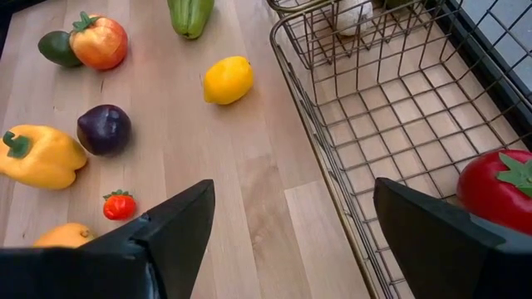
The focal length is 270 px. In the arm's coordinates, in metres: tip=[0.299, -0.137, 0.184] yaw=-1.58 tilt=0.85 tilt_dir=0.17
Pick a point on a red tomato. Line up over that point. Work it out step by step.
Red tomato: pixel (120, 204)
Where the gripper would land: (313, 251)
Offset right in the picture: about -0.215 m
Offset up in the picture: about 0.052 m
Picture right, in the arm's axes = (cos(yaw), sin(yaw)) = (cos(-1.58), sin(-1.58)) = (-0.009, -1.000)
Picture up, in the arm's axes = (-sin(yaw), cos(yaw)) = (1.000, -0.009)
Move = offset right * picture right + offset up * picture up = -0.215 * (-0.009, -1.000) + 0.052 * (1.000, -0.009) = (0.054, 0.215) m
Goal = tip + move = (0.299, -0.137) + (0.054, 0.215) = (0.353, 0.078) m
Distance to move = sqrt(0.054^2 + 0.215^2) = 0.222 m
Lined up before moving (within 0.02 m)? 0.222 >= 0.02, so no
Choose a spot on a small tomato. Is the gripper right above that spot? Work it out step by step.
Small tomato: pixel (98, 36)
Where the gripper would land: (313, 251)
Offset right in the picture: about -0.287 m
Offset up in the picture: about 0.295 m
Picture right, in the arm's axes = (cos(yaw), sin(yaw)) = (cos(-1.58), sin(-1.58)) = (-0.009, -1.000)
Picture up, in the arm's axes = (-sin(yaw), cos(yaw)) = (1.000, -0.009)
Move = offset right * picture right + offset up * picture up = -0.287 * (-0.009, -1.000) + 0.295 * (1.000, -0.009) = (0.298, 0.284) m
Goal = tip + move = (0.299, -0.137) + (0.298, 0.284) = (0.597, 0.147) m
Distance to move = sqrt(0.298^2 + 0.284^2) = 0.412 m
Lined up (within 0.02 m)? 0.412 >= 0.02, so no
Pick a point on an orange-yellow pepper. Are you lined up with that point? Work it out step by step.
Orange-yellow pepper: pixel (43, 154)
Where the gripper would land: (313, 251)
Offset right in the picture: about -0.307 m
Offset up in the picture: about 0.107 m
Picture right, in the arm's axes = (cos(yaw), sin(yaw)) = (cos(-1.58), sin(-1.58)) = (-0.009, -1.000)
Picture up, in the arm's axes = (-sin(yaw), cos(yaw)) = (1.000, -0.009)
Move = offset right * picture right + offset up * picture up = -0.307 * (-0.009, -1.000) + 0.107 * (1.000, -0.009) = (0.110, 0.306) m
Goal = tip + move = (0.299, -0.137) + (0.110, 0.306) = (0.409, 0.169) m
Distance to move = sqrt(0.110^2 + 0.306^2) = 0.325 m
Lined up (within 0.02 m)? 0.325 >= 0.02, so no
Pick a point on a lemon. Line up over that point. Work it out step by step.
Lemon: pixel (228, 82)
Where the gripper would land: (313, 251)
Offset right in the picture: about -0.085 m
Offset up in the picture: about 0.187 m
Picture right, in the arm's axes = (cos(yaw), sin(yaw)) = (cos(-1.58), sin(-1.58)) = (-0.009, -1.000)
Picture up, in the arm's axes = (-sin(yaw), cos(yaw)) = (1.000, -0.009)
Move = offset right * picture right + offset up * picture up = -0.085 * (-0.009, -1.000) + 0.187 * (1.000, -0.009) = (0.188, 0.083) m
Goal = tip + move = (0.299, -0.137) + (0.188, 0.083) = (0.487, -0.054) m
Distance to move = sqrt(0.188^2 + 0.083^2) = 0.206 m
Lined up before moving (within 0.02 m)? 0.206 >= 0.02, so no
